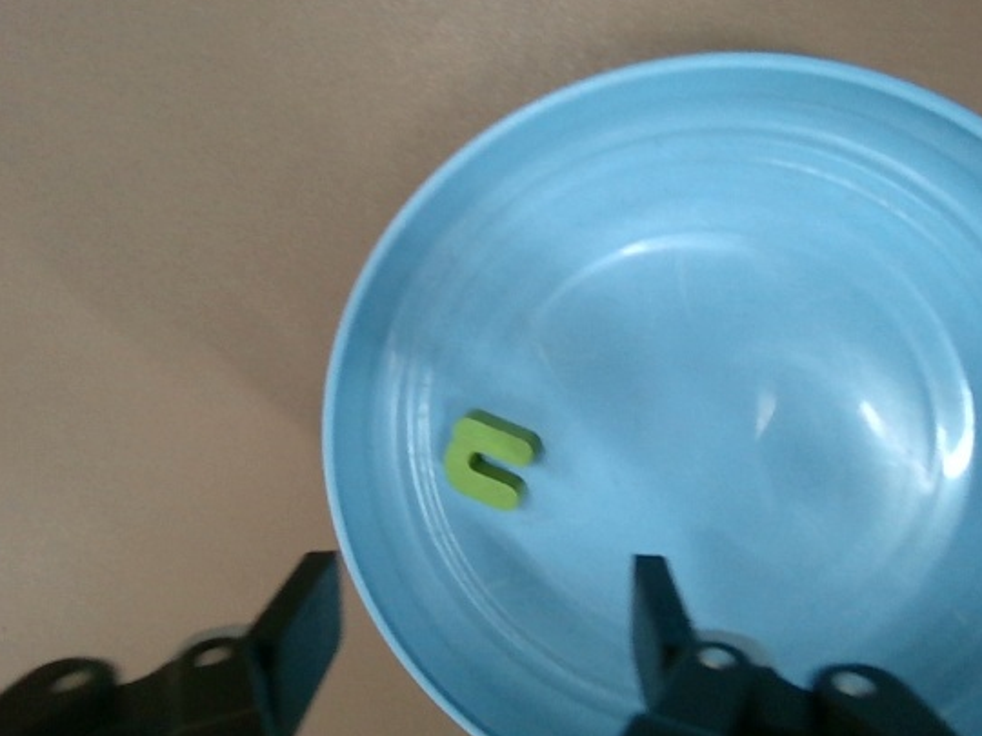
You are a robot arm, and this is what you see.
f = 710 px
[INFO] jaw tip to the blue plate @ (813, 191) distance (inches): 5.0
